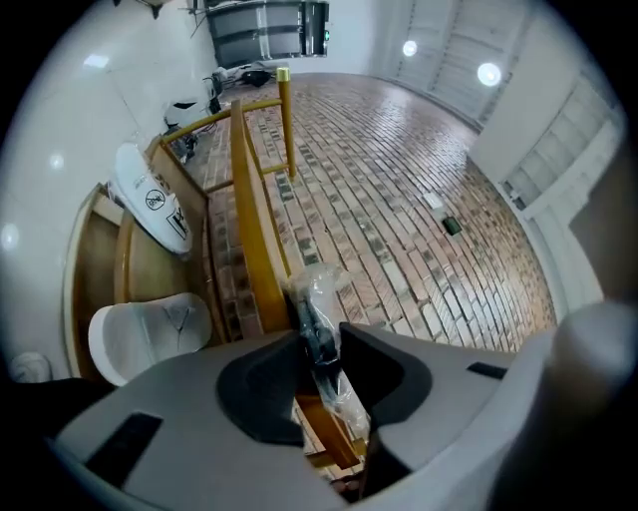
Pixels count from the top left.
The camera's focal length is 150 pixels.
From this vantage point, how far off is point (x=362, y=251), in m?
Answer:
0.515m
Estimate how far point (x=362, y=251) lies from point (x=191, y=305) in the physical scene. (Unit: m)
Answer:
0.516m
Quick one: depth of point (x=413, y=128), in m?
Answer:
1.041m
How far away does point (x=369, y=196) sit from the point where this was shot, in m?
Answer:
0.620m
depth from camera for point (x=308, y=182)
(Unit: m)
Answer:
0.641m
What is the depth value of point (x=216, y=240), in m?
Answer:
0.503m
How far into the scene is point (x=191, y=305), counting from the camera, in m?
Answer:
0.264m
